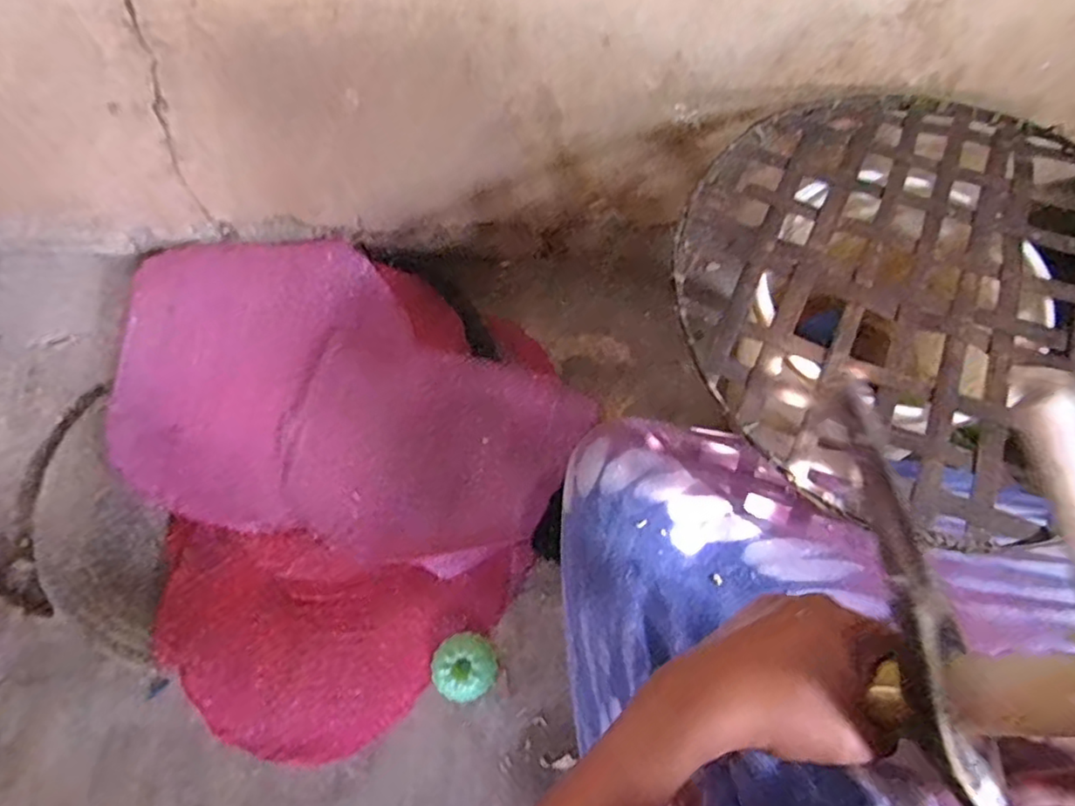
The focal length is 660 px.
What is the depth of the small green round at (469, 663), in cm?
61.7
